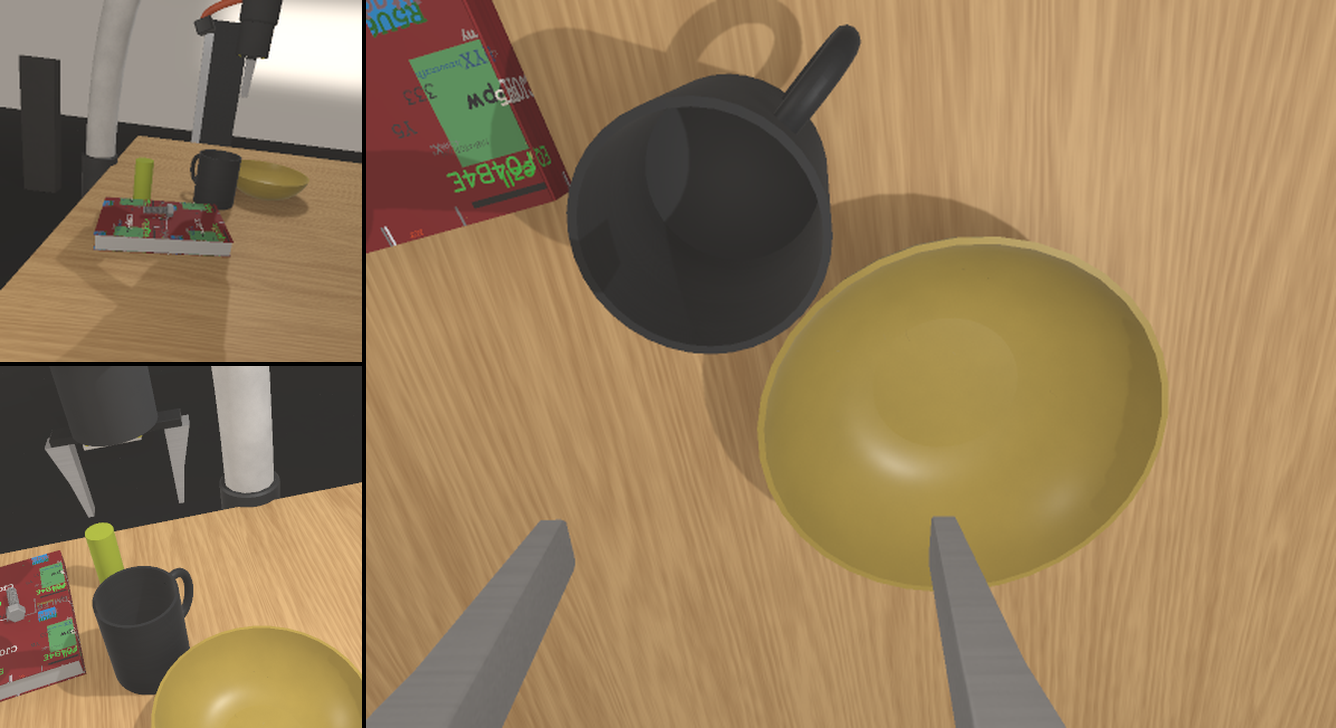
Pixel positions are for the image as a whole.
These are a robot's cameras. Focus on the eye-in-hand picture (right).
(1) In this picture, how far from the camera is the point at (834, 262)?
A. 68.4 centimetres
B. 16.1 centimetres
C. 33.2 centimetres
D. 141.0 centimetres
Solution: C
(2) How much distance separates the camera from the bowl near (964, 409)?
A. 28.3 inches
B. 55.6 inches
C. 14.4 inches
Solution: C
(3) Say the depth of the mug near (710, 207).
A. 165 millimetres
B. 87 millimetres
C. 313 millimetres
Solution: C
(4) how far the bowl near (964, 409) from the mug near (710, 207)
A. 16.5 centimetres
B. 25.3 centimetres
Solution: A
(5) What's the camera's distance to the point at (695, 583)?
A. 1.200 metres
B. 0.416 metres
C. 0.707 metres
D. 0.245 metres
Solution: B
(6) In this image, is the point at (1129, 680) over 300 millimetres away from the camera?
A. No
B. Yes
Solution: B
